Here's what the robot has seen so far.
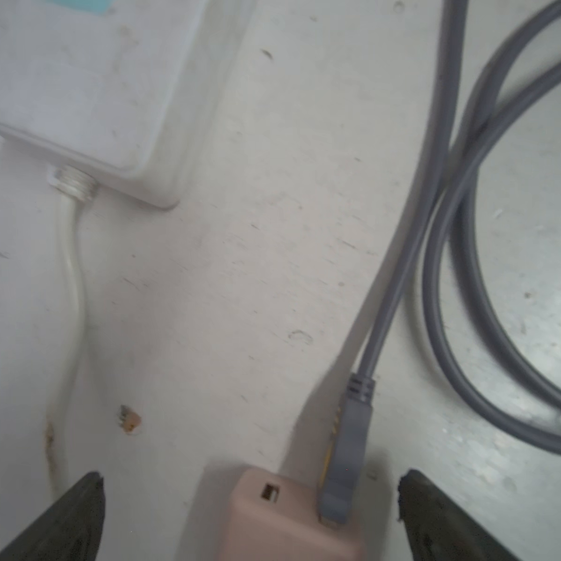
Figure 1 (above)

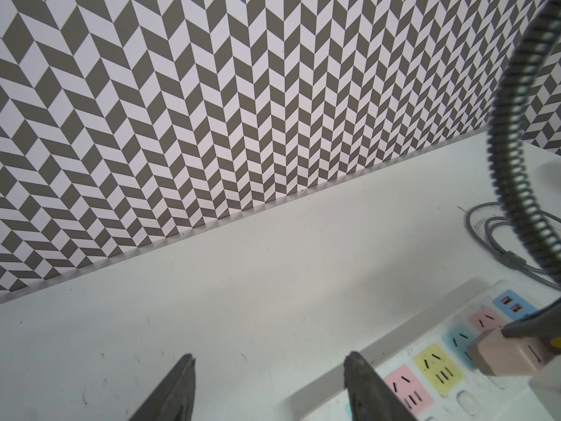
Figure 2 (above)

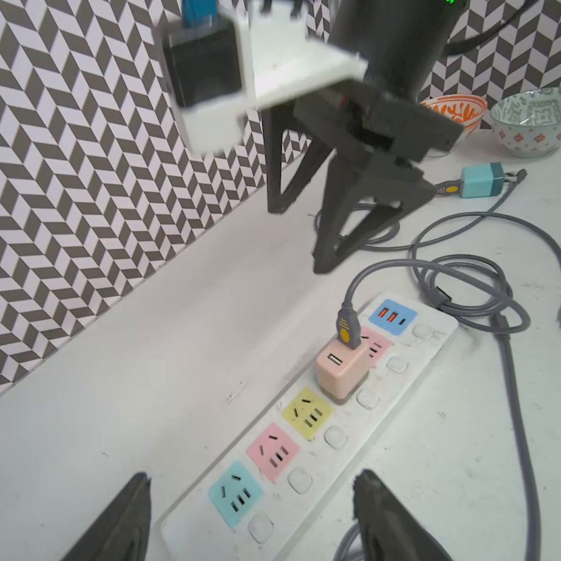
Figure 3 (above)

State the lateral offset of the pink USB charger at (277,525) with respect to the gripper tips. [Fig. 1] 11 mm to the right
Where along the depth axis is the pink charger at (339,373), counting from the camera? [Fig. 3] around 260 mm
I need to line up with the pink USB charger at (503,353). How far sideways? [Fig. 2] 207 mm to the right
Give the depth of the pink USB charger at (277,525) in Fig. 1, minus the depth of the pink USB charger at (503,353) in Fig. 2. -107 mm
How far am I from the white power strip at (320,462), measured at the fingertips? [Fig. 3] around 194 mm
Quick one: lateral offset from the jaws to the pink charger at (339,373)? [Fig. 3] 84 mm to the right
